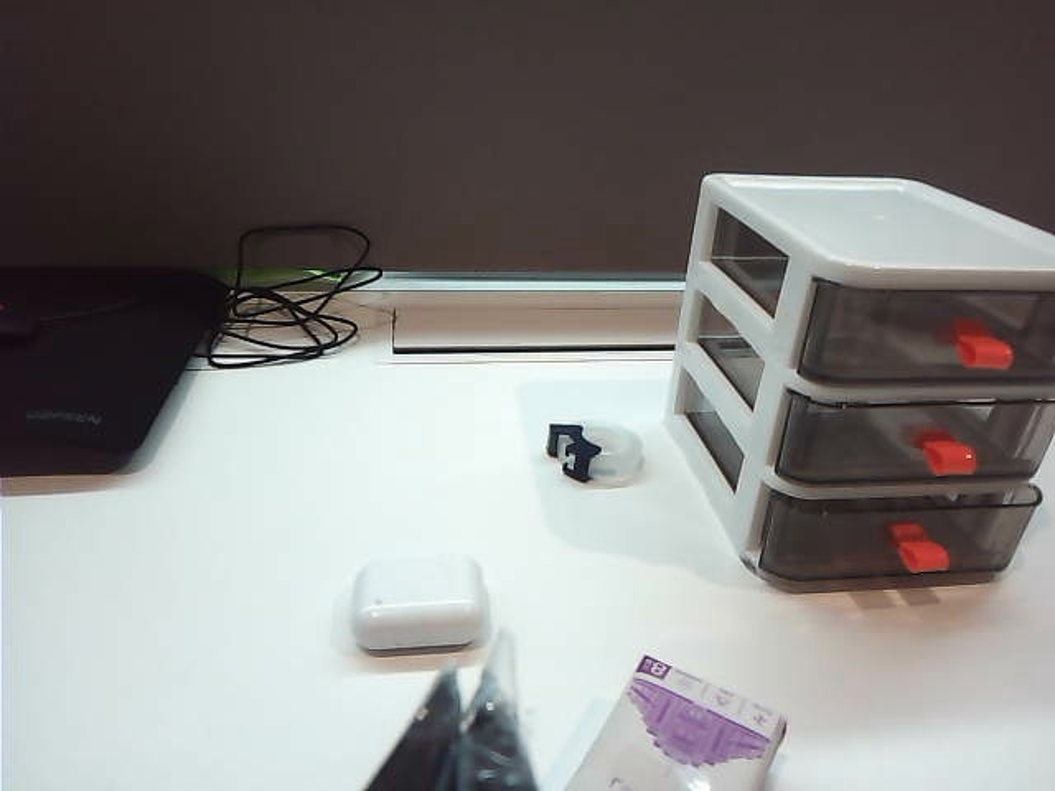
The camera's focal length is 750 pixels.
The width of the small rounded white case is 3.8cm.
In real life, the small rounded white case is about 5.6cm long.
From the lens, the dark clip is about 42.3cm away.
